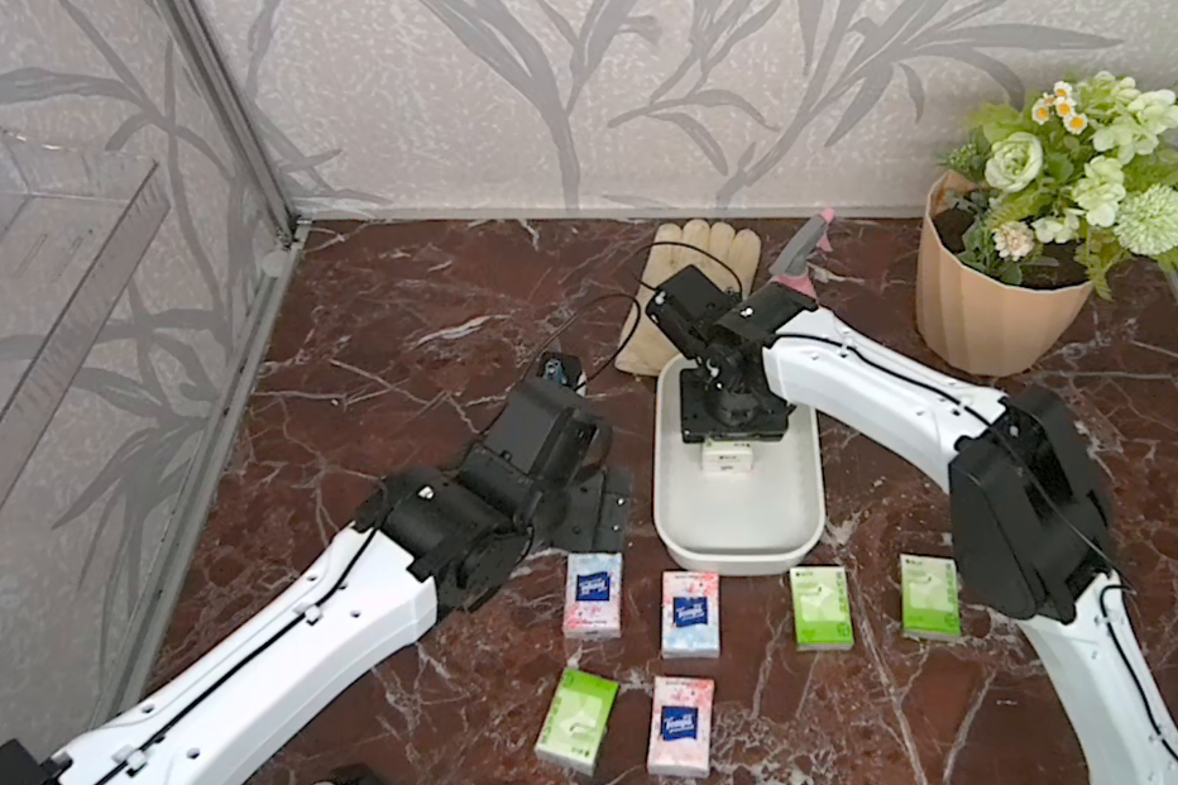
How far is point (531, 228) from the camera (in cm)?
122.3
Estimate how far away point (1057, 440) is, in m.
0.586
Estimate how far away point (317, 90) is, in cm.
111.6
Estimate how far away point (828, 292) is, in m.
1.151
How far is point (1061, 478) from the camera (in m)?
0.586
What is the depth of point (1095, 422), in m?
1.031
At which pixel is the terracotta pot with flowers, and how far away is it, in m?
(1048, 197), 0.875 m
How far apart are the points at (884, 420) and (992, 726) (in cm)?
38.8
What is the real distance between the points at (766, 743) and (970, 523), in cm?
36.7
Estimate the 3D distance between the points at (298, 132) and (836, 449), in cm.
75.9
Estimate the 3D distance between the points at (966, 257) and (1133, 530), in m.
0.326
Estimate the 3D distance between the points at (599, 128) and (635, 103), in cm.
6.2
